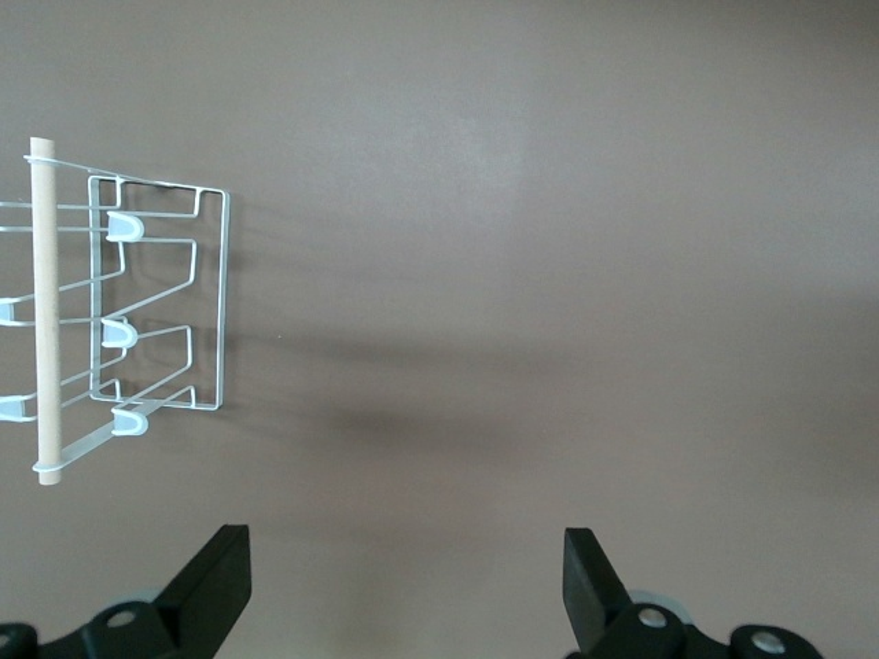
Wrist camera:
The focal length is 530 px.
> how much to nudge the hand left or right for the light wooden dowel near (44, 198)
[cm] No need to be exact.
26 left
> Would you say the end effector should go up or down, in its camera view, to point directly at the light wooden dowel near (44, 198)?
up
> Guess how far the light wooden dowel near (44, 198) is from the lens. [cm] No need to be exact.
36
